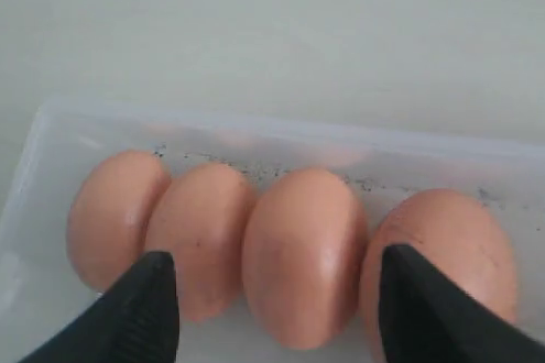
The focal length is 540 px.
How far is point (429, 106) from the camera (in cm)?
20.9
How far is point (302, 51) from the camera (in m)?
0.245
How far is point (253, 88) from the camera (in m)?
0.251
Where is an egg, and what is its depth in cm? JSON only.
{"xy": [305, 241], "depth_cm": 16.5}
